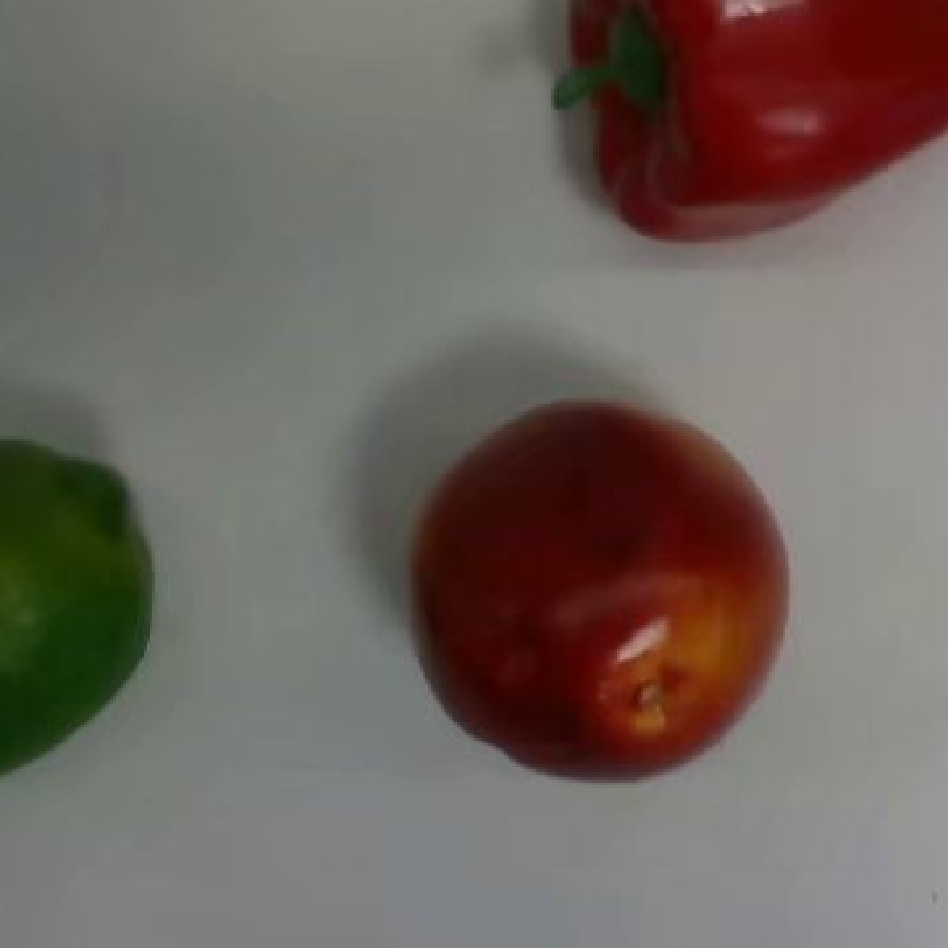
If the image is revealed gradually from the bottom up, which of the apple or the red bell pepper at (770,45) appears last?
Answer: the red bell pepper
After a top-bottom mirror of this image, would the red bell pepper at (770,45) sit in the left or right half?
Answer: right
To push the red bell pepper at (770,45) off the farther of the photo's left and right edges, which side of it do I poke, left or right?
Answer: right
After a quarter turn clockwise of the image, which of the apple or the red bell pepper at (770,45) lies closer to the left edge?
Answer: the apple
